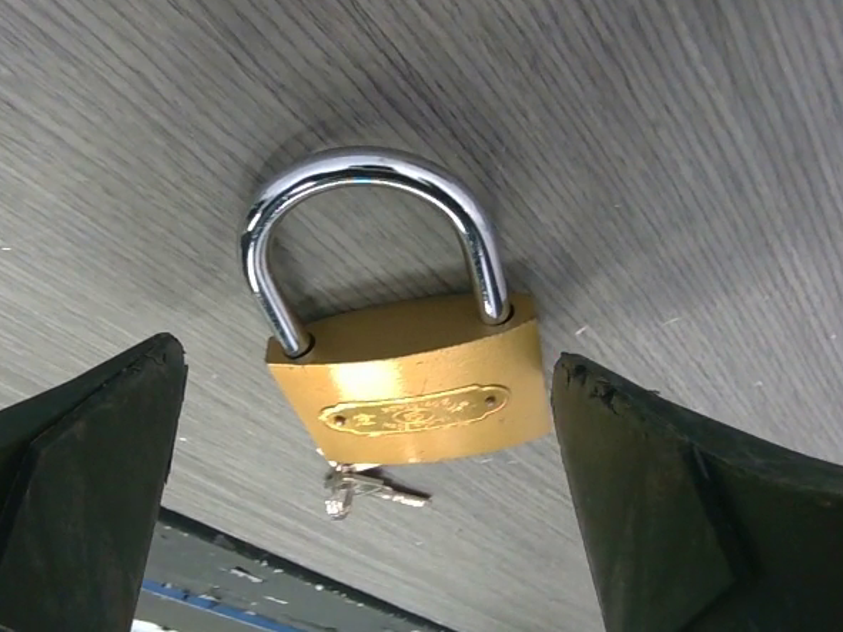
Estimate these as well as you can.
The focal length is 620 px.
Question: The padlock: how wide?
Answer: Close to 5.5 centimeters.

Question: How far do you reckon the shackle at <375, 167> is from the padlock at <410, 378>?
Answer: About 5.3 centimeters, straight-line.

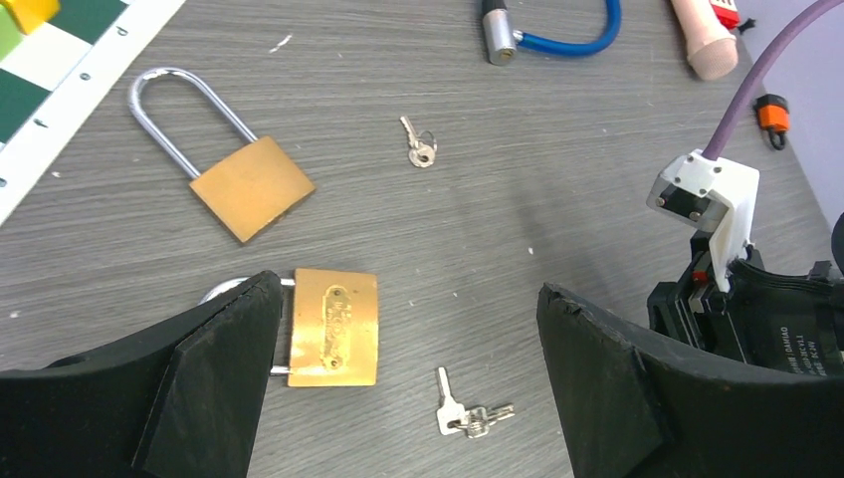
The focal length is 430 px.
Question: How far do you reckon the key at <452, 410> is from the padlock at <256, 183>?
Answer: About 18.5 centimeters, straight-line.

